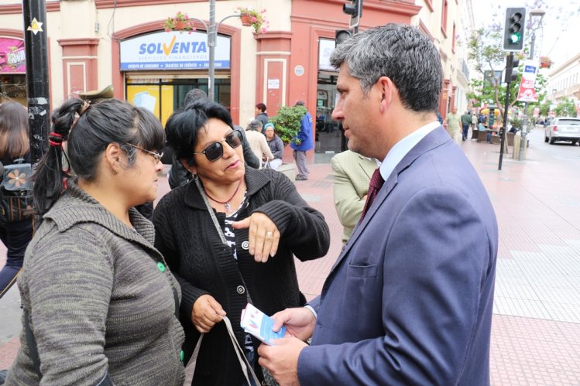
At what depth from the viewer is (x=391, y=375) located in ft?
3.97

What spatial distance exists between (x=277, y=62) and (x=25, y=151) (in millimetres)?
10920

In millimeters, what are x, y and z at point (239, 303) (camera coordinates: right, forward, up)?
(-221, 2139, -486)

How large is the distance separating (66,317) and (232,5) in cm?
1468

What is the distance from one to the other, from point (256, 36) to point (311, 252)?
42.8 ft

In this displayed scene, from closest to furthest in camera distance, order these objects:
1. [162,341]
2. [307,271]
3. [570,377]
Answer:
[162,341], [570,377], [307,271]

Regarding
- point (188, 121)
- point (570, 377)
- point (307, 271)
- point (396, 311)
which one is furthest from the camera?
point (307, 271)

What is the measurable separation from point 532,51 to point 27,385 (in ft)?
69.0

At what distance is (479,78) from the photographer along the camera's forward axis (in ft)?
126

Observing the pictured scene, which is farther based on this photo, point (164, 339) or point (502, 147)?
point (502, 147)

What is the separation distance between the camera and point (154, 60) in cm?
1587

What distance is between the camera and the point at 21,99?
1841cm

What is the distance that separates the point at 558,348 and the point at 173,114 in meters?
3.60

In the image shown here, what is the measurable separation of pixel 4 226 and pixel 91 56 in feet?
45.7

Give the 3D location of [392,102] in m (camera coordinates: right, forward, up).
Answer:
(0.31, 1.46, 0.27)

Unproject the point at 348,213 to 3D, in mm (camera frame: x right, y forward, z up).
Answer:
(425, 3568, -147)

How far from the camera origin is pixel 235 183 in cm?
240

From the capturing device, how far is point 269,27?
14188 millimetres

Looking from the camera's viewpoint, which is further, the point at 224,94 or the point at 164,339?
the point at 224,94

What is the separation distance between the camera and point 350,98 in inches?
60.3

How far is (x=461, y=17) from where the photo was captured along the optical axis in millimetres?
39750

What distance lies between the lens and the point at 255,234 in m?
1.83
